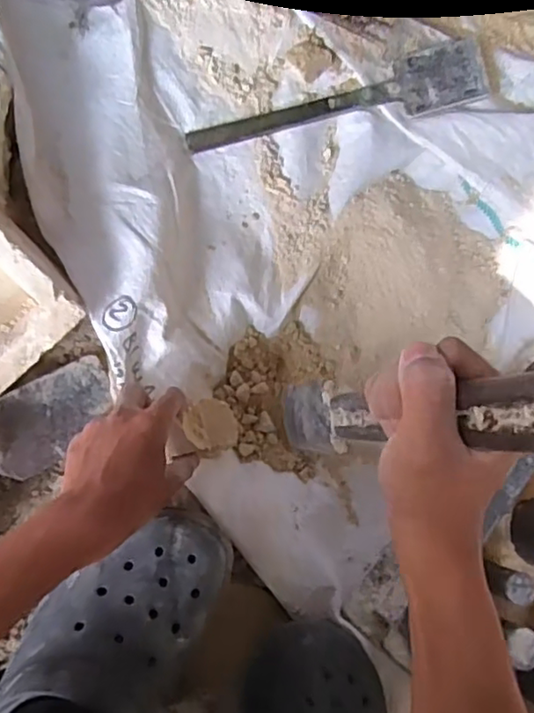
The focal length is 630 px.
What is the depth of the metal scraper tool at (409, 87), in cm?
64.5
